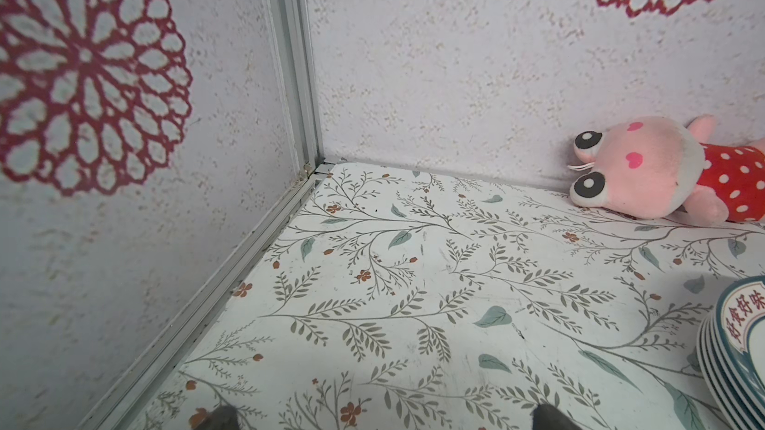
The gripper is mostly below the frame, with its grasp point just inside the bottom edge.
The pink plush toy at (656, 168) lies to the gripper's right.
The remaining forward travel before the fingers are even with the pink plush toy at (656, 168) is 24.2 cm.
